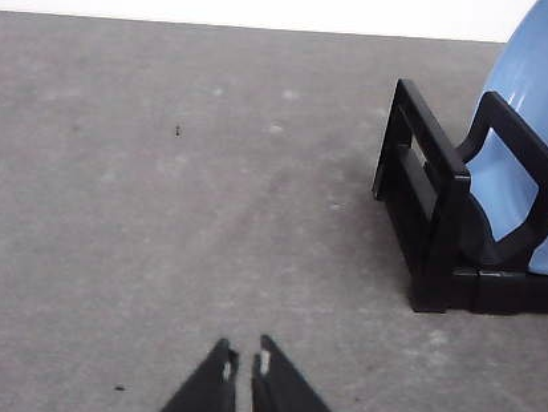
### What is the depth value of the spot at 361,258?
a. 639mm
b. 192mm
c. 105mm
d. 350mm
d

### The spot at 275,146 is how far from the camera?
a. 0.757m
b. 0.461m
b

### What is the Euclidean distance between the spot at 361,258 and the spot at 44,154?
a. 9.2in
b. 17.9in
a

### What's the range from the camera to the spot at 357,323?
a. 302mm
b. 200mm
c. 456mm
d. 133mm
a

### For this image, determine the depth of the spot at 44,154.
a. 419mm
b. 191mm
a

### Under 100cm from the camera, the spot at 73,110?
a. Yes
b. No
a

